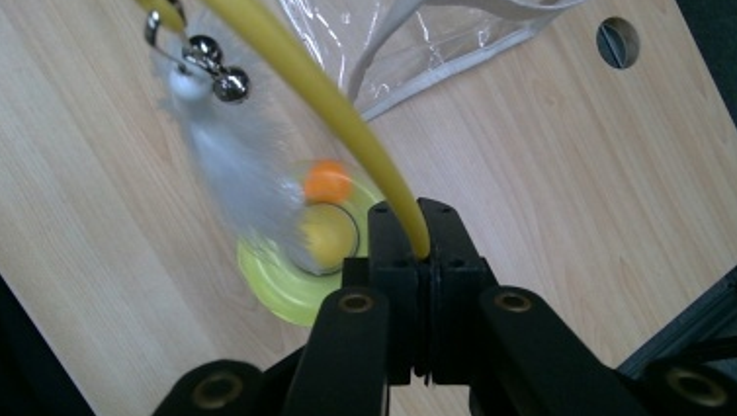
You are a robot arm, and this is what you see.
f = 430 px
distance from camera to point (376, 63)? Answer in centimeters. Approximately 33 centimeters.
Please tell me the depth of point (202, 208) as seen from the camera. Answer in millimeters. Close to 299 millimeters.
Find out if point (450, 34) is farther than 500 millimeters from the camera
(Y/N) N
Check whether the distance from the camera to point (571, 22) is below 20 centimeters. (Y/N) N
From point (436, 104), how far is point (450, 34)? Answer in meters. 0.06 meters or so.
